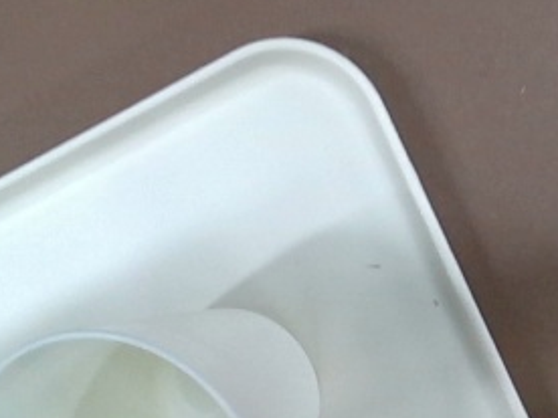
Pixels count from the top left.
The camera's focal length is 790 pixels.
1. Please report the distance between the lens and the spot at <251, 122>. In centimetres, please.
About 25.0cm
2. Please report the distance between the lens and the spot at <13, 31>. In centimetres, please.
About 27.7cm
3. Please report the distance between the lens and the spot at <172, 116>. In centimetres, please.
About 25.5cm
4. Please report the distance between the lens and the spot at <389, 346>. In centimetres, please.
About 24.1cm
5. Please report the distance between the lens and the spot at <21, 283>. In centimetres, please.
About 28.0cm
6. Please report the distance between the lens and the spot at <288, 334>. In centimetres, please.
About 25.0cm
